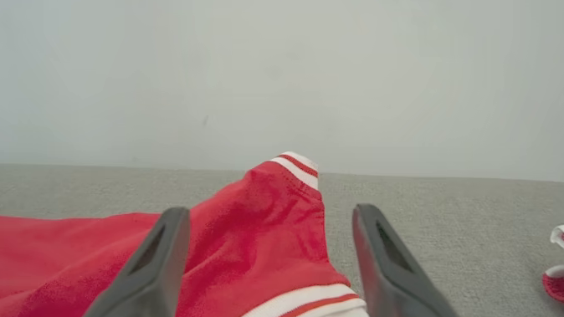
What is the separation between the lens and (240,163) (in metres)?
0.622

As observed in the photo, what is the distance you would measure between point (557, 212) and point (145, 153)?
0.538 m

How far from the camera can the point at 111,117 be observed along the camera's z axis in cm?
61.5

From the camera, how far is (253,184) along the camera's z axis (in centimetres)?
21.8

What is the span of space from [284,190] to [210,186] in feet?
0.614

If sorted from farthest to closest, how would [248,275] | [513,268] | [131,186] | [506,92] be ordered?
[506,92]
[131,186]
[513,268]
[248,275]

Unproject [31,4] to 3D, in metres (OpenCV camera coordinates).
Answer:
(-0.335, -0.205, 0.566)

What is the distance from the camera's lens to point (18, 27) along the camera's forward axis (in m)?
0.577

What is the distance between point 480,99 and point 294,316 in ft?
1.618

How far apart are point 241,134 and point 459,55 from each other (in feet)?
1.028

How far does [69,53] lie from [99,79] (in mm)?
50

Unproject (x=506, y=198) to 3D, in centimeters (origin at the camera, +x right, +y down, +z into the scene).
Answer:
(21.3, 3.8, 38.1)

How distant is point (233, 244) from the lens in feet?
0.654

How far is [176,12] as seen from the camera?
554 millimetres

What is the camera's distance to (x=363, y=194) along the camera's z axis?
382 millimetres

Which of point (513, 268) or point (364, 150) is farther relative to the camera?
point (364, 150)

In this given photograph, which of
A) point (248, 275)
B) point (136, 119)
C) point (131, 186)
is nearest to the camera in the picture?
point (248, 275)

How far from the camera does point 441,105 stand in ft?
1.868

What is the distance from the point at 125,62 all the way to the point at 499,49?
0.498 meters

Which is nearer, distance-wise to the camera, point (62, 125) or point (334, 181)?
point (334, 181)

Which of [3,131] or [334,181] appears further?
[3,131]

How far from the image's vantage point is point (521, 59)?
540mm

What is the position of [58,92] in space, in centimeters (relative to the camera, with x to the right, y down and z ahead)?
(-32.6, -9.6, 60.7)
